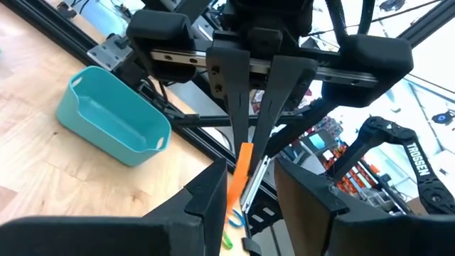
Question: depth from camera for the teal basket @ x=103, y=111
Answer: about 0.382 m

Question: How far left or right of the fingertips is the teal basket @ x=103, y=111?
Answer: left by 0.221 m

